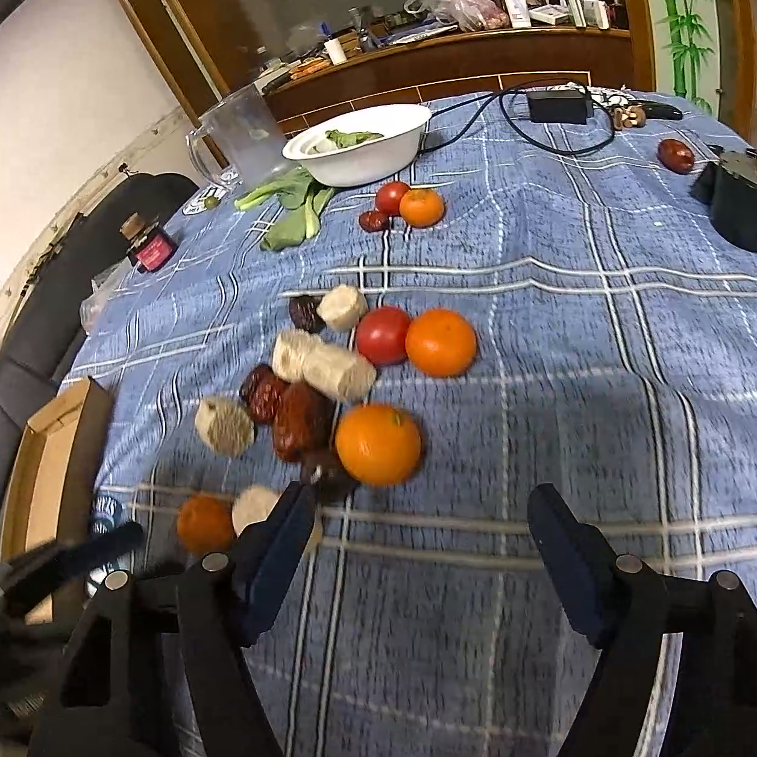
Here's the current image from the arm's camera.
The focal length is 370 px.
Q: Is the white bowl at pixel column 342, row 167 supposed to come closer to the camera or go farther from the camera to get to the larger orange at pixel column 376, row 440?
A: Closer
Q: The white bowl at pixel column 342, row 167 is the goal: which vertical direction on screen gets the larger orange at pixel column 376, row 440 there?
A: Up
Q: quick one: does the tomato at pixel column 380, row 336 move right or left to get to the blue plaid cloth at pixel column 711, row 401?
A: Right
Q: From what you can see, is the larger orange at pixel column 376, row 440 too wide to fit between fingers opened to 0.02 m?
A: Yes
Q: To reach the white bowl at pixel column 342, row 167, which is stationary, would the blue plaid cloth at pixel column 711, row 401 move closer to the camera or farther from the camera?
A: Farther
